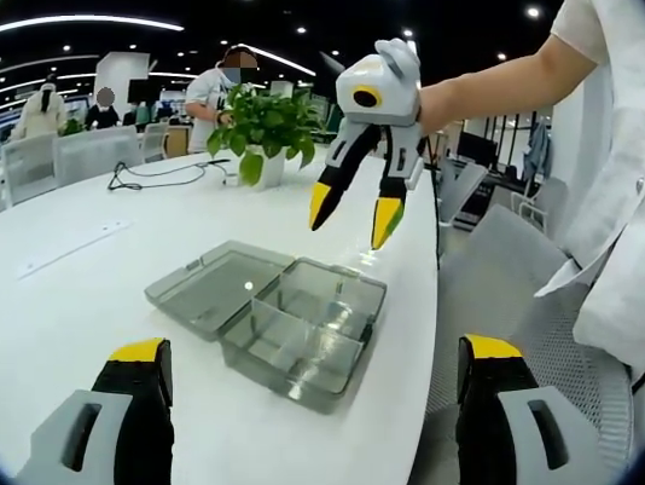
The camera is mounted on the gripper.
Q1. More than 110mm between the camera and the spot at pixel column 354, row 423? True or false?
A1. true

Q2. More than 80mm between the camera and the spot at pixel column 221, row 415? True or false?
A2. true

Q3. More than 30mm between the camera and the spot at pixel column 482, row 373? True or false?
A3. true

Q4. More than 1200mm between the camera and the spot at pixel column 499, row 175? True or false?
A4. true

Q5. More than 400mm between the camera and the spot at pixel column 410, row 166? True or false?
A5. false

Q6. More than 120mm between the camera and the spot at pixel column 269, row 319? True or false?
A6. true

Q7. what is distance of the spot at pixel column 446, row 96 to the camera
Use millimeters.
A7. 237mm

